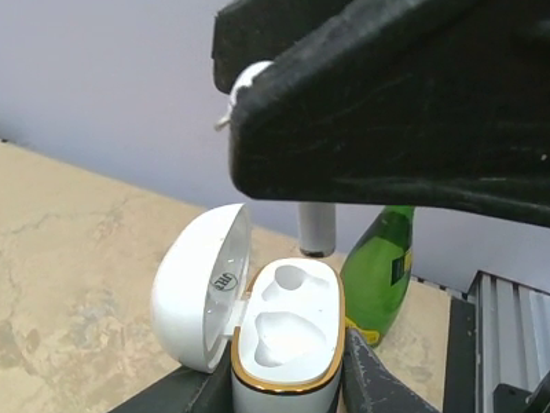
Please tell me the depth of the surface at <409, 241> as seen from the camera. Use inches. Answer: I'd estimate 19.1 in.
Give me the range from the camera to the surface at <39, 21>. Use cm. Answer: 71.5 cm from the camera.
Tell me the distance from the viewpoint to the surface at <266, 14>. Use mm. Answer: It's 74 mm away.
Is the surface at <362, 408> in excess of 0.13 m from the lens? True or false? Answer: False
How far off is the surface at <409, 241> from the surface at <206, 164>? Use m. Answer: Somewhere around 0.332 m.
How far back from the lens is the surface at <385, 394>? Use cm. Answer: Around 9.1 cm.
